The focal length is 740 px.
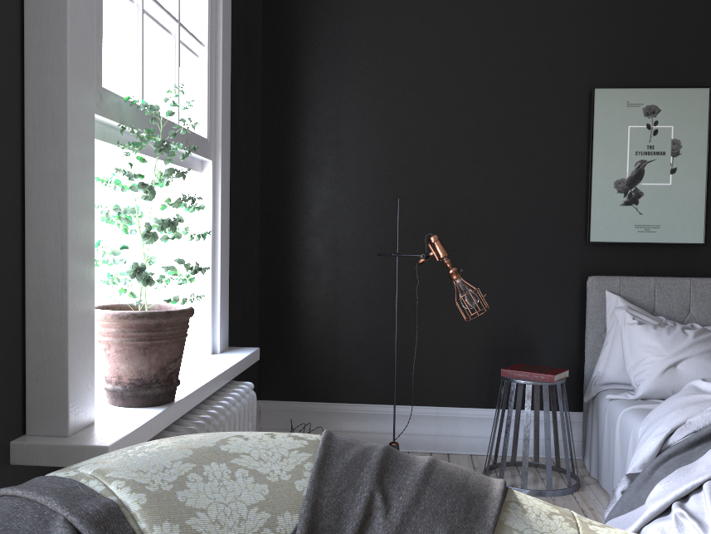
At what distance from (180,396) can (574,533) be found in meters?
1.75

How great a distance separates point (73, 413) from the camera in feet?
7.17

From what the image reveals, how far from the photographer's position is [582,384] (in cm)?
521

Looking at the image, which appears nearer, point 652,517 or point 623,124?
point 652,517

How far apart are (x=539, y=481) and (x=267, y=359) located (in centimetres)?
207

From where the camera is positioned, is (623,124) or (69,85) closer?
(69,85)

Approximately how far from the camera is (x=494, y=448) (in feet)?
17.2

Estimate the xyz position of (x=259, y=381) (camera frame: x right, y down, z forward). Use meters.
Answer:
(-0.71, 0.84, 5.40)

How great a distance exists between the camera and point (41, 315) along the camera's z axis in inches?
84.8

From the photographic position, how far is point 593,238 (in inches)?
202

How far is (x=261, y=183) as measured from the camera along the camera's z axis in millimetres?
5356

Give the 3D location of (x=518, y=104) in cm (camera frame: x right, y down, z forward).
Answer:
(114, -114, 518)

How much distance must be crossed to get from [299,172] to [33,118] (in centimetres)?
325

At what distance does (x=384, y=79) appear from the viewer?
5259 millimetres

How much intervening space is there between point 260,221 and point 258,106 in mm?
817

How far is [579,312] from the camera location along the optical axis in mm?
5194

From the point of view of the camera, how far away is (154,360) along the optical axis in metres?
2.53

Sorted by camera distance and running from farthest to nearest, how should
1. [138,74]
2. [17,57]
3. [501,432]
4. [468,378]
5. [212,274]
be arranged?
1. [468,378]
2. [501,432]
3. [212,274]
4. [138,74]
5. [17,57]

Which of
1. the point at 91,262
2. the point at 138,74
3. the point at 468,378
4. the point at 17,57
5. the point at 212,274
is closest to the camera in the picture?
the point at 17,57

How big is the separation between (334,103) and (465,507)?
14.1ft

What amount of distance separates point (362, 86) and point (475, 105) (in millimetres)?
816

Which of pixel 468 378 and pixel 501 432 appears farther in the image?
pixel 468 378

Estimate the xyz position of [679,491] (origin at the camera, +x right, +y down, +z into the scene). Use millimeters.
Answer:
(1267, 875, 2876)
